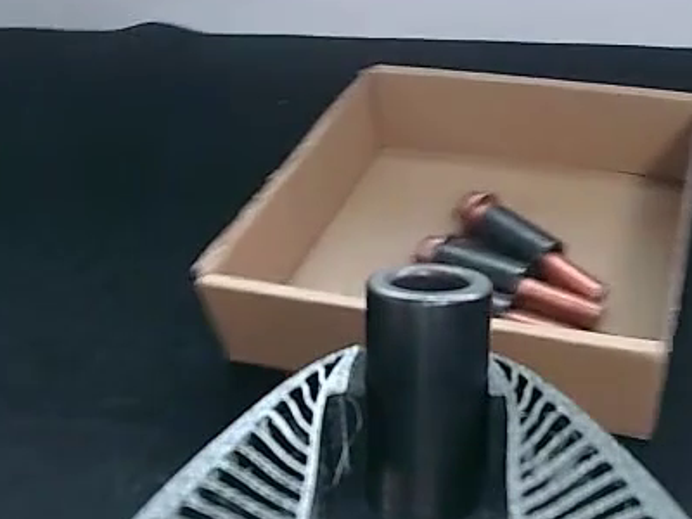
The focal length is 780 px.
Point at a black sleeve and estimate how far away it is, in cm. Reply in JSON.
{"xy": [429, 391], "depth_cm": 11.5}
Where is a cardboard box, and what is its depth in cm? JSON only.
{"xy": [253, 255], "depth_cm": 31.5}
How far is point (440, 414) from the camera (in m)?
0.116
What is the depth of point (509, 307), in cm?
31.0
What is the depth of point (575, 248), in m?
0.334
